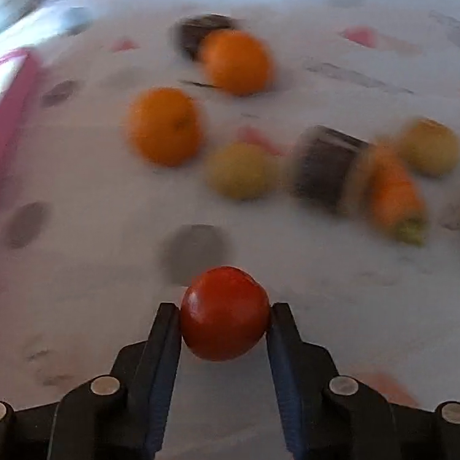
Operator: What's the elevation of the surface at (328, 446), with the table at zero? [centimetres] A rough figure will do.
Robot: About 5 cm.
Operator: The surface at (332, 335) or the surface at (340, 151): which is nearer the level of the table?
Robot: The surface at (332, 335).
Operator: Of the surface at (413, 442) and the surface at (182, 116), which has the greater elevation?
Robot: The surface at (413, 442).
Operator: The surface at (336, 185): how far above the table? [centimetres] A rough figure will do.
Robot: About 2 cm.
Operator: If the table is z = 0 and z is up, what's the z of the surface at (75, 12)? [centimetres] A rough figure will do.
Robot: About 2 cm.
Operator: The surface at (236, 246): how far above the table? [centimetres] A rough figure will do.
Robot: About 0 cm.
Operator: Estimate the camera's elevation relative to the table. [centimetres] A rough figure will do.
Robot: About 13 cm.
